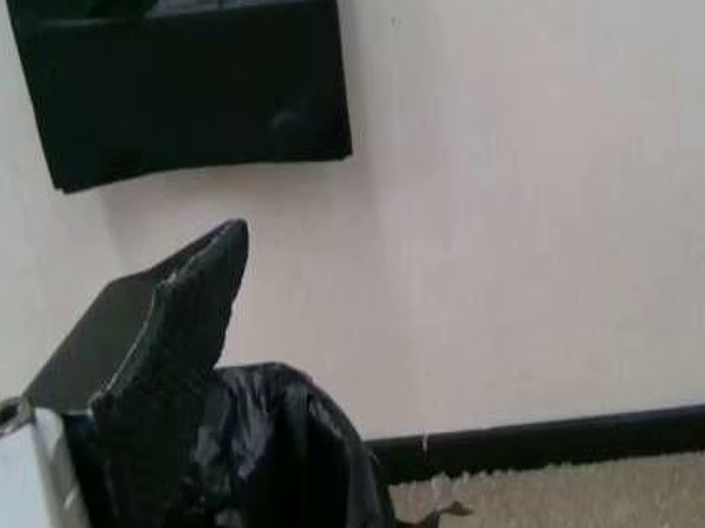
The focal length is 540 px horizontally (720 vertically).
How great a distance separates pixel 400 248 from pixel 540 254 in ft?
0.541

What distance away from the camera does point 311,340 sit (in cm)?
67.4

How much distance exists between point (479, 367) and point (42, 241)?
53.4 cm

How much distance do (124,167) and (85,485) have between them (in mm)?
543

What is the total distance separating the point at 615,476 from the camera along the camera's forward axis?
0.670m

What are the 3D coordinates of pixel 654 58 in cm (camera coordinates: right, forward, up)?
(31.8, 52.1, 16.2)

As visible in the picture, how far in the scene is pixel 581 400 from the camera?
0.665m

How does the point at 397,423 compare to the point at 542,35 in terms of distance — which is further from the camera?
the point at 397,423

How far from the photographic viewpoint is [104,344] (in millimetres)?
87

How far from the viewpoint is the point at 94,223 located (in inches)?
25.48

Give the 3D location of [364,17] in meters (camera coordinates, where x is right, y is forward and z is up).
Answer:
(0.012, 0.541, 0.191)

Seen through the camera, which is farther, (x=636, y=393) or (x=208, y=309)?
(x=636, y=393)

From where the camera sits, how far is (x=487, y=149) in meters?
0.572

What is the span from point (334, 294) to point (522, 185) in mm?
241

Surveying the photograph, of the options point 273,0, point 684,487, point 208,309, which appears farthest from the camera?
point 684,487

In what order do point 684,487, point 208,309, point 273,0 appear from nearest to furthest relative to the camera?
point 208,309 < point 273,0 < point 684,487

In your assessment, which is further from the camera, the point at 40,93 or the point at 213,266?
the point at 40,93

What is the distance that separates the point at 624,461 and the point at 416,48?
49.1 cm

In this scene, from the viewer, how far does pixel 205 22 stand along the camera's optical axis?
519mm

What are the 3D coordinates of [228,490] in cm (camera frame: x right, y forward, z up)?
(-9.1, 41.4, -12.6)

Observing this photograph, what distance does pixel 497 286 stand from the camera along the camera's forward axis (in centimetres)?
62.4

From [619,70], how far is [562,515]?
1.330 ft

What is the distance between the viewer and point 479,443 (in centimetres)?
69.8
